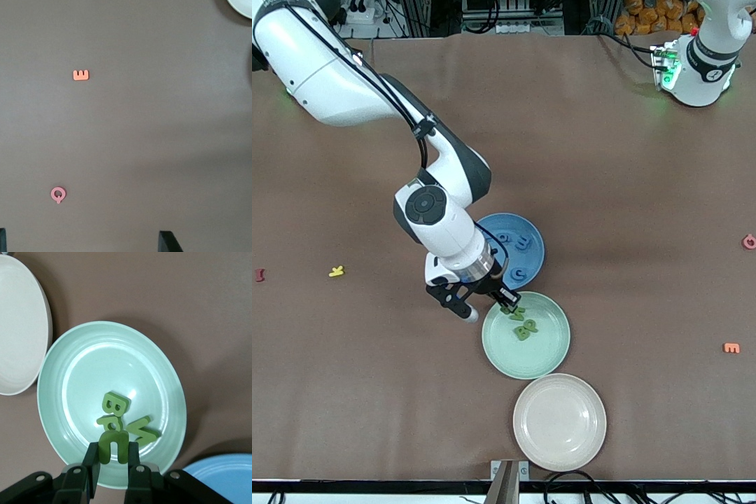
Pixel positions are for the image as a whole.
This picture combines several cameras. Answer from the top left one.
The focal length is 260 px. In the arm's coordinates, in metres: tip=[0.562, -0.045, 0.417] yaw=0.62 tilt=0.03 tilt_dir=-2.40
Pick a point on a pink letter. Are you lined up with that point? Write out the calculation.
Pink letter: at (57, 194)
Going straight down, the gripper lands at: (100, 155)
Offset right in the picture: about -0.099 m
Offset up in the picture: about -0.089 m
Picture right, in the arm's axes = (cos(yaw), sin(yaw)) = (cos(0.62), sin(0.62)) = (0.814, 0.581)
Picture up, in the arm's axes = (-sin(yaw), cos(yaw)) = (-0.581, 0.814)
Move = offset right * picture right + offset up * picture up = -0.099 * (0.814, 0.581) + (-0.089) * (-0.581, 0.814) = (-0.029, -0.130) m
Target = tip + move = (0.562, -0.045) + (-0.029, -0.130) = (0.533, -0.175) m
Length of the move = sqrt((-0.029)^2 + (-0.130)^2) = 0.133 m
Lined up (within 0.02 m)? 0.133 >= 0.02, so no
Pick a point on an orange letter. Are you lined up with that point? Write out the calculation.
Orange letter: at (81, 75)
Going straight down, the gripper lands at: (100, 155)
Offset right in the picture: about -0.036 m
Offset up in the picture: about 0.177 m
Picture right, in the arm's axes = (cos(yaw), sin(yaw)) = (cos(0.62), sin(0.62)) = (0.814, 0.581)
Picture up, in the arm's axes = (-sin(yaw), cos(yaw)) = (-0.581, 0.814)
Move = offset right * picture right + offset up * picture up = -0.036 * (0.814, 0.581) + 0.177 * (-0.581, 0.814) = (-0.132, 0.123) m
Target = tip + move = (0.562, -0.045) + (-0.132, 0.123) = (0.430, 0.078) m
Length of the move = sqrt((-0.132)^2 + 0.123^2) = 0.180 m
Lined up (within 0.02 m)? 0.180 >= 0.02, so no
